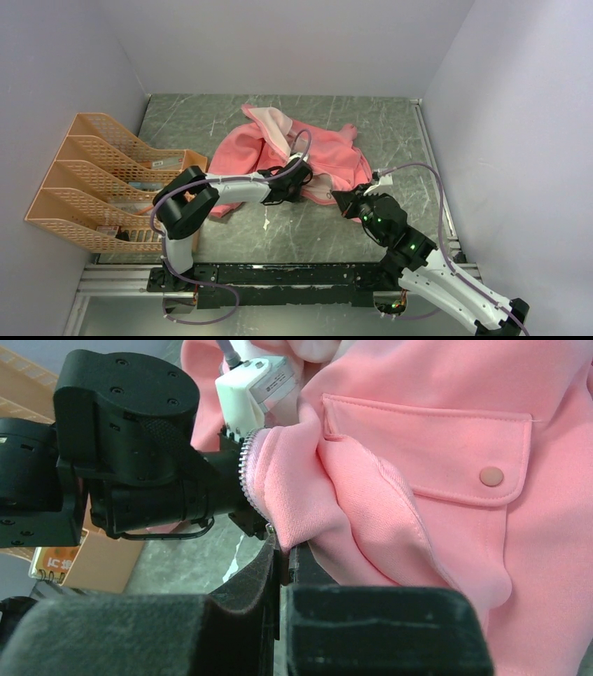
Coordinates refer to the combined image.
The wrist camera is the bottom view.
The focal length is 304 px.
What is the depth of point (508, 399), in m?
0.222
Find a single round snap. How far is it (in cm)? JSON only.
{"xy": [491, 476], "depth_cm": 22.8}
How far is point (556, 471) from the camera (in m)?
0.214
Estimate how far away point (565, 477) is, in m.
0.210
